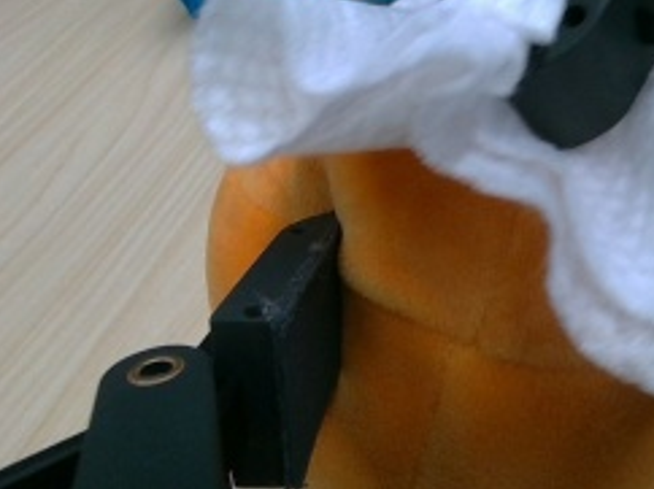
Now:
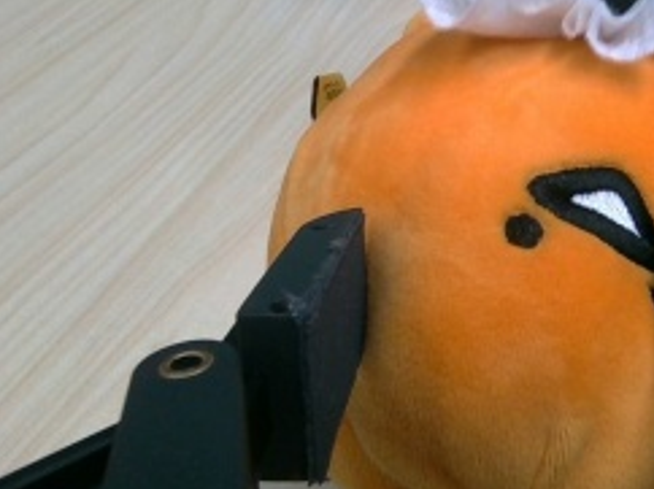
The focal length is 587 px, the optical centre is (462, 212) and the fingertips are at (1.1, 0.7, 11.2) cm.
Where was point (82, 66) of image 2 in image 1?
[34, 158]
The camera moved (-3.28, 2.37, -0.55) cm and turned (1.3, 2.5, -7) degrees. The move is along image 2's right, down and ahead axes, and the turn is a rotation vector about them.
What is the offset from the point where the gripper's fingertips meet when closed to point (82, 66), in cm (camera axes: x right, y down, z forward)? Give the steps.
Same point in image 1: (34, 158)
Lens distortion: small
Without the rotation = (34, 158) rotated by (-1.3, -2.5, 7) degrees = (4, 115)
Parallax in x = 4 - 82 = -78 px
Pixels from centre = 4 - 462 = -458 px
Depth = (focal length × move right - pixels from centre × move ahead) / parallax = (587 × (-3.28) - (-458) × (-0.55)) / (-78) = (-1925.36 - 251.9) / (-78) = -2177.26 / (-78) = 27.9 cm
Right of the camera ≈ -18.2 cm
Down from the camera ≈ -7.0 cm
Offset = (right, down, depth) - fingertips = (-18.2, -7.0, 27.9) - (1.1, 0.7, 11.2) = (-19.3, -7.7, 16.7) cm
Would the fingertips close on that exact spot? no
